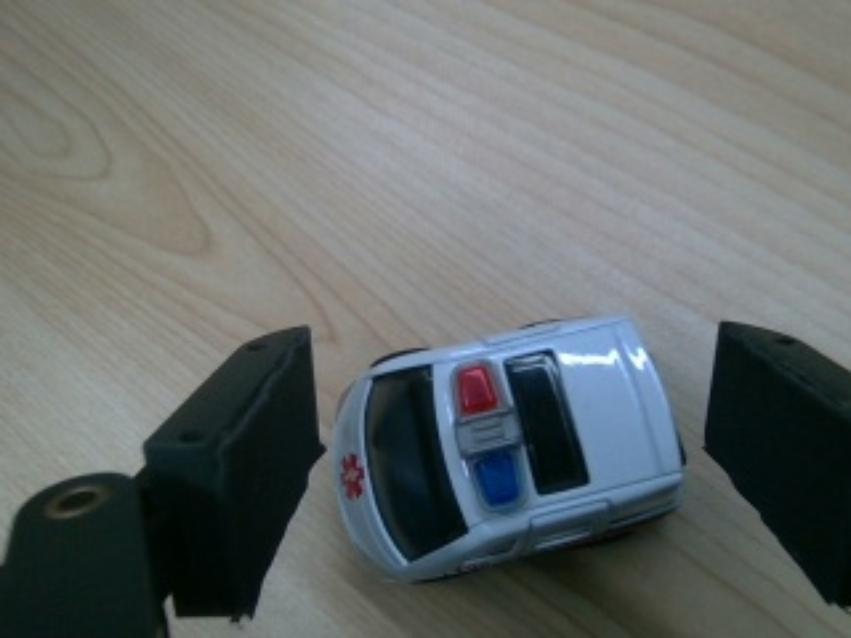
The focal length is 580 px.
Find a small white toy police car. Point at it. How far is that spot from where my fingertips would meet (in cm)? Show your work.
Where the fingertips would meet: pixel (510, 352), depth ≈ 11.2 cm
Small white toy police car: pixel (509, 458), depth ≈ 9.5 cm
Forward = object depth − fingertip depth = 9.5 − 11.2 = -1.7 cm
Right of the fingertips ≈ -0.1 cm
Down from the fingertips ≈ 1.6 cm
Straight-line distance = √(forward² + right² + down²) = √((-1.7)² + (-0.1)² + 1.6²) = 2.3 cm
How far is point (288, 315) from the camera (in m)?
0.136
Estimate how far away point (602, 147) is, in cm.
14.7
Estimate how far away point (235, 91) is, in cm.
15.5
